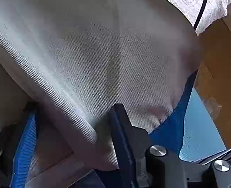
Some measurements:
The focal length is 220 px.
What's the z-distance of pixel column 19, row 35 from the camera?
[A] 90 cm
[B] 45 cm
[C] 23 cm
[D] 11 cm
D
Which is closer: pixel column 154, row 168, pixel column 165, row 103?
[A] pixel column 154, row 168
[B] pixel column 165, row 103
A
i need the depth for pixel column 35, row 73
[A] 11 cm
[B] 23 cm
A
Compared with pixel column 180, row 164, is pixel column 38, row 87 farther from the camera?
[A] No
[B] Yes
B
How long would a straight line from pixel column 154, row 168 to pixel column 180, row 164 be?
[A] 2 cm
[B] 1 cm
B
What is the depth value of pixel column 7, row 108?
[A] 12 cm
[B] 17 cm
A
